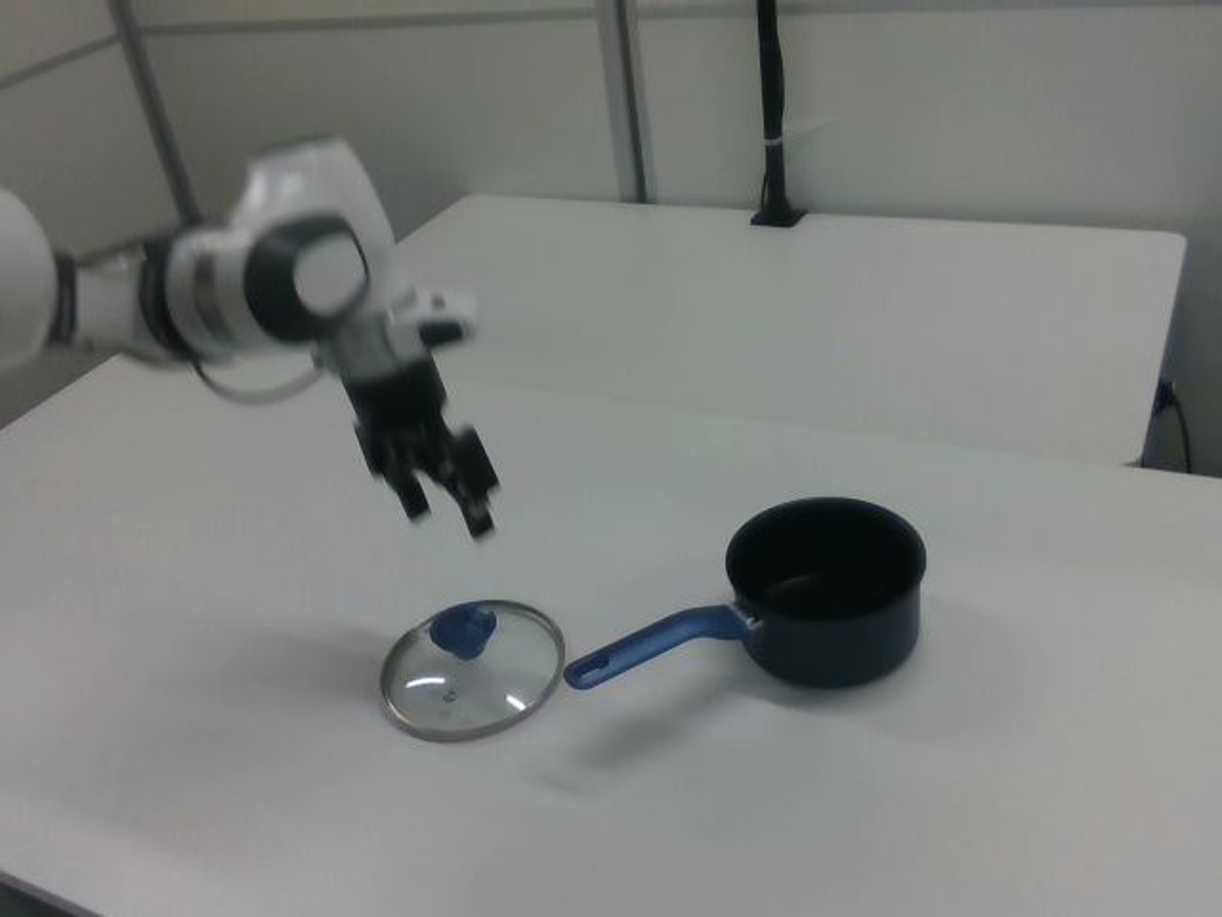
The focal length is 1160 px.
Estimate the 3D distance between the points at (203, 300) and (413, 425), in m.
0.200
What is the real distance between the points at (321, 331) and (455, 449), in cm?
15.5
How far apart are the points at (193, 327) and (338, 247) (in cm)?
11.3
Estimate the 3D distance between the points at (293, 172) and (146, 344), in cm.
16.0
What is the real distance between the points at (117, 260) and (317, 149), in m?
0.159
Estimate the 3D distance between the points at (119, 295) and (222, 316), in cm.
8.3
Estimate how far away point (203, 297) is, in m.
0.780
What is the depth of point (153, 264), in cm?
80.6
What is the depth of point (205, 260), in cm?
78.1
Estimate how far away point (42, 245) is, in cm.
61.5
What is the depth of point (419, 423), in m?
0.924
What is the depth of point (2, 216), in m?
0.594
